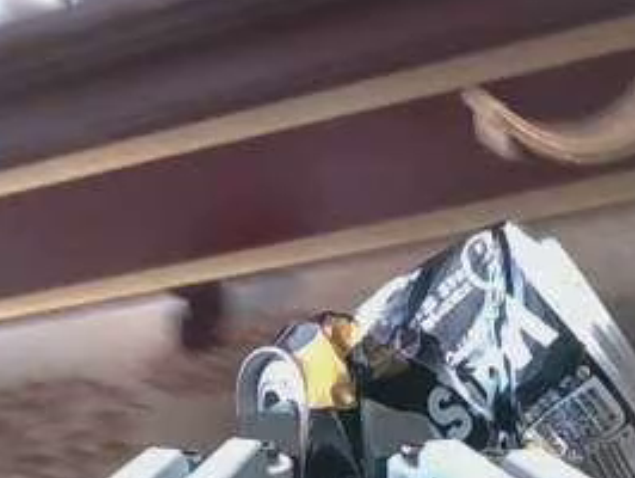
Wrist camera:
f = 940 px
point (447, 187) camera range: 0.59 m
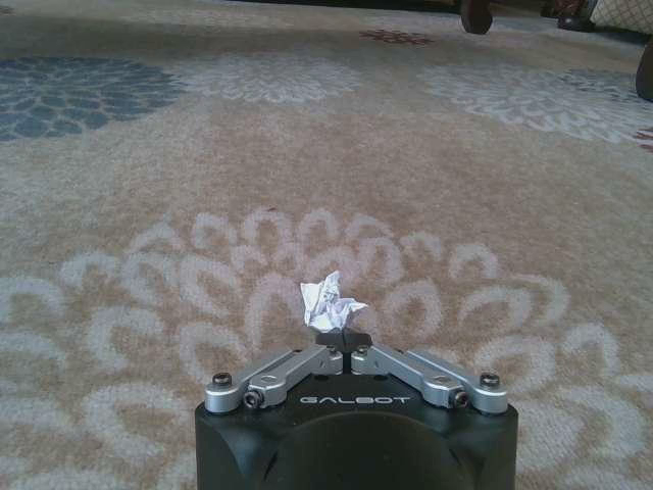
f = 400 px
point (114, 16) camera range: 1.04 m
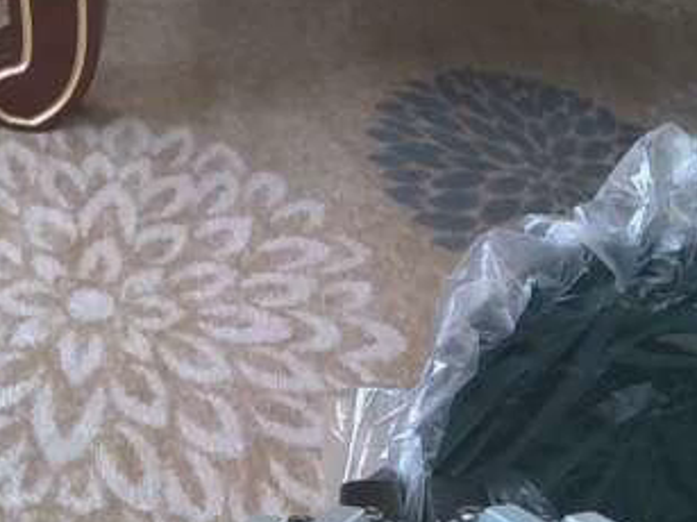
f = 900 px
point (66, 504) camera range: 0.52 m
